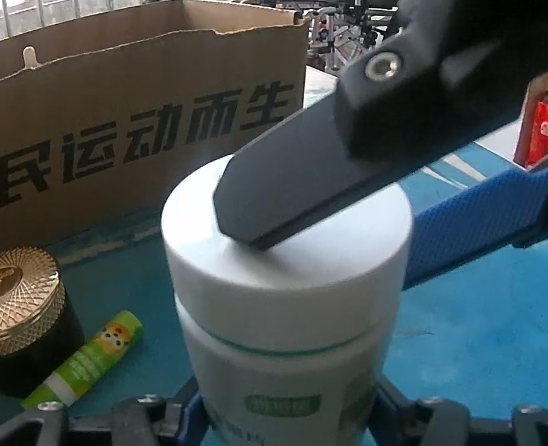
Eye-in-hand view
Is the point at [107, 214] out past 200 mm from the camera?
yes
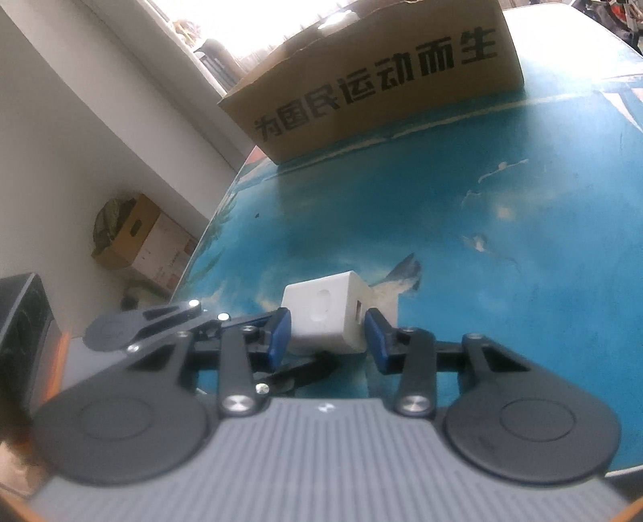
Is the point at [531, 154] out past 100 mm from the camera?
yes
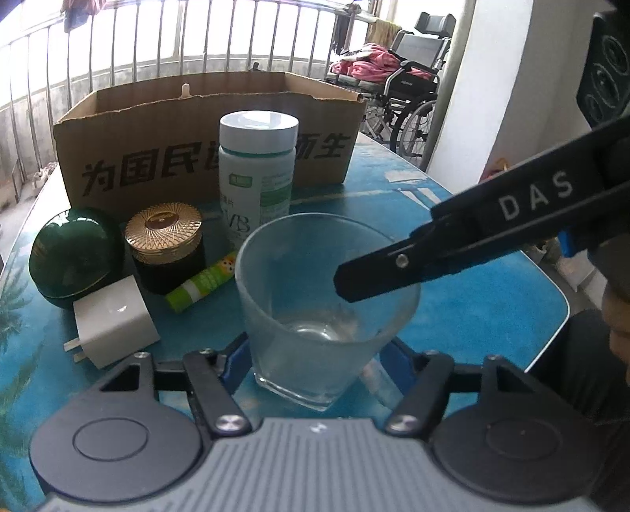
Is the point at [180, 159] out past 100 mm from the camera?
yes
